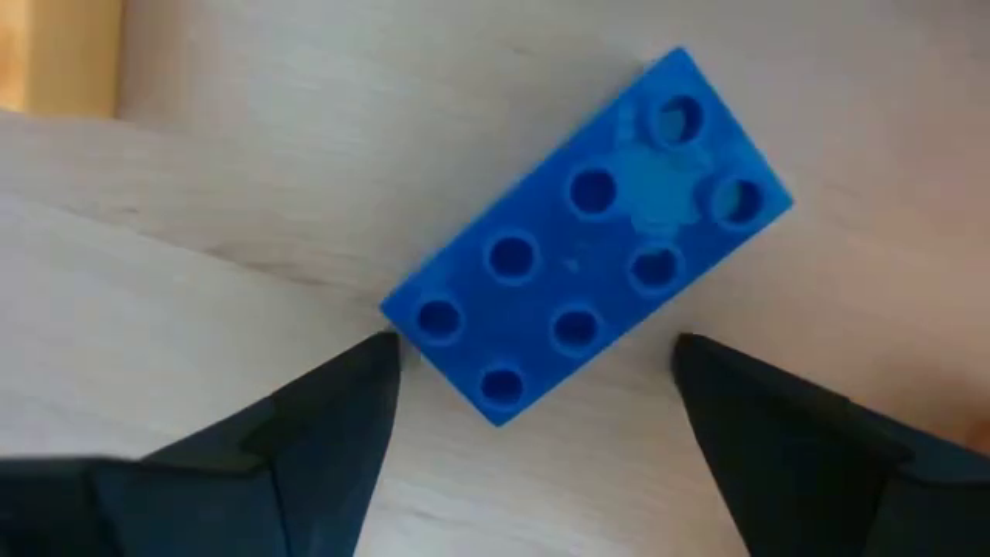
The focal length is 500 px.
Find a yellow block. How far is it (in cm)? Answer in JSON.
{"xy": [59, 33], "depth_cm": 8.4}
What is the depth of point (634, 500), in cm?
12.2
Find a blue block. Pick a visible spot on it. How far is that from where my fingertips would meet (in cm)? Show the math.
Where the fingertips would meet: at (542, 360), depth: about 10.9 cm
Blue block: at (655, 192), depth: about 8.4 cm
Ahead = object depth - fingertip depth = 8.4 - 10.9 = -2.5 cm
Right of the fingertips: about 1.7 cm
Down from the fingertips: about -3.2 cm
Straight-line distance = sqrt(ahead^2 + right^2 + down^2) = sqrt((-2.5)^2 + 1.7^2 + (-3.2)^2) = 4.4 cm
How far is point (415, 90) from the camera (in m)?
0.10
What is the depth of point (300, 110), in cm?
9.9
